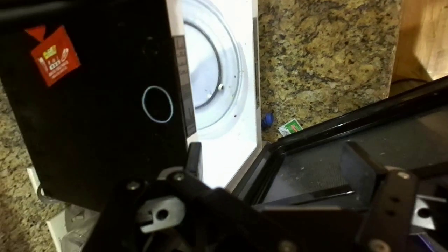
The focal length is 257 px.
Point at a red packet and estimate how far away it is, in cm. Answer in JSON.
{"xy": [56, 56], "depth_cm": 29.8}
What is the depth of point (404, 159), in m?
0.284
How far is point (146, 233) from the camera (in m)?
0.108
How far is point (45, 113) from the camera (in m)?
0.354
